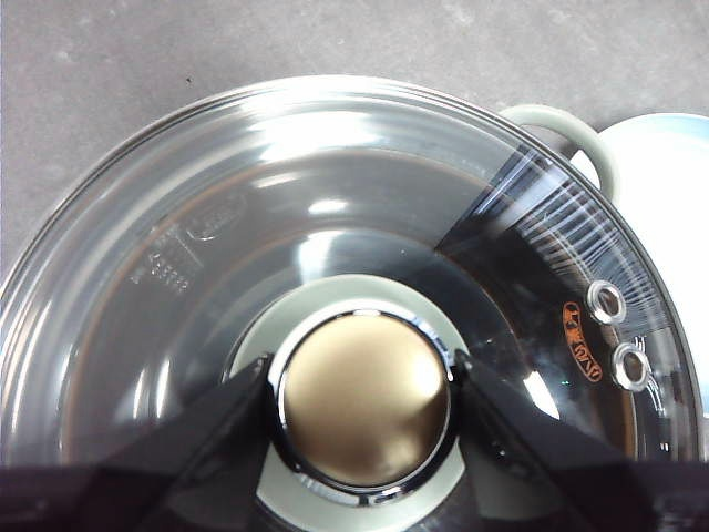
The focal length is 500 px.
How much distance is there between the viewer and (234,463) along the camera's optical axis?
94 mm

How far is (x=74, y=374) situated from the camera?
0.507ft

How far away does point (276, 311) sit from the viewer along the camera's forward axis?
6.08 inches

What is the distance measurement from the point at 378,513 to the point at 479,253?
0.331 ft

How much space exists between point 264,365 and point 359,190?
83 millimetres

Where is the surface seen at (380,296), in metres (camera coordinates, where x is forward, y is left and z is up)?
(0.153, -0.005, -0.009)

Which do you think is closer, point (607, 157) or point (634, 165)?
point (607, 157)

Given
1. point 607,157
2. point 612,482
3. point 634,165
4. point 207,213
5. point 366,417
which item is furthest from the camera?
point 634,165

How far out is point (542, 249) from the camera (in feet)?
0.614

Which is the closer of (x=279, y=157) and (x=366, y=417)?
(x=366, y=417)

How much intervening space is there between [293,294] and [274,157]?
50 millimetres

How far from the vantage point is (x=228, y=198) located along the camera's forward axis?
6.81 inches

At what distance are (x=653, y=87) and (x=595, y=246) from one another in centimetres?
27.1

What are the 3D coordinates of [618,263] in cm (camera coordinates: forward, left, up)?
(18.5, -9.4, 0.1)

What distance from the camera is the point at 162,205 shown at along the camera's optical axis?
165 mm

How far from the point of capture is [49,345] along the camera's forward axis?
0.151 metres

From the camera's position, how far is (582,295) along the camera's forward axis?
184 mm

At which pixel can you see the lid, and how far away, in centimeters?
[332,222], 18.4 centimeters
